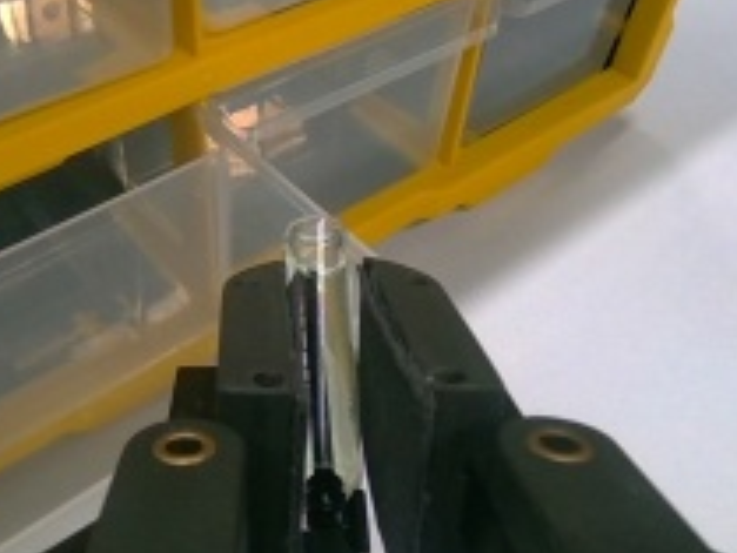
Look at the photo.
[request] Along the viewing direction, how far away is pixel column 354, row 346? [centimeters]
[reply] Around 9.2 centimeters
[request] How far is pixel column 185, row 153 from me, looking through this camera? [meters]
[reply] Around 0.217 meters
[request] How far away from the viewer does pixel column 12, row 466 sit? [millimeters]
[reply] Around 238 millimeters
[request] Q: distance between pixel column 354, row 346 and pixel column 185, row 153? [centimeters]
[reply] Around 14.2 centimeters
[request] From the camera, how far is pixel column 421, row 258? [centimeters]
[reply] Around 32.6 centimeters
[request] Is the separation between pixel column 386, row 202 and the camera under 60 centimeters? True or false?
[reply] True
